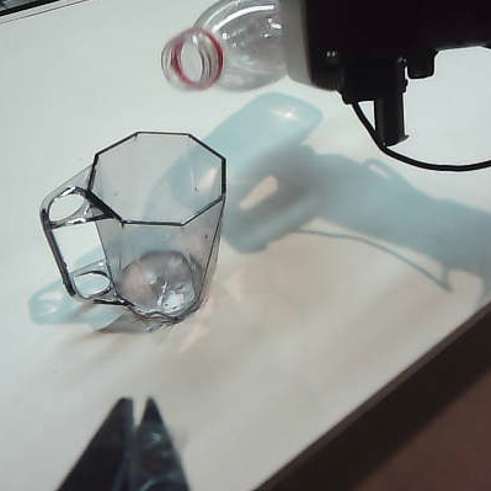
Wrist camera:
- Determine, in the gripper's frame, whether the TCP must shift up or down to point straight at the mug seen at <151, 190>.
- Down.
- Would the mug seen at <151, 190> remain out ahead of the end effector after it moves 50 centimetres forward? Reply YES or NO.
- NO.
